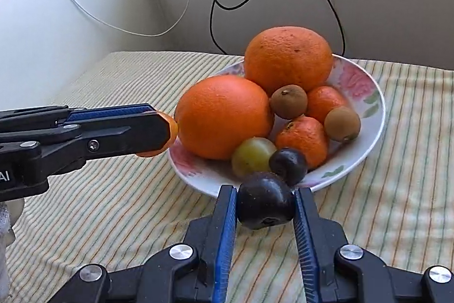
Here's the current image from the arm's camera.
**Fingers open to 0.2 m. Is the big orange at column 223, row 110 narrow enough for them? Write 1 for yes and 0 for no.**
1

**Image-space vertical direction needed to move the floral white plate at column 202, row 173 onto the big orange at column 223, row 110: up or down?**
up

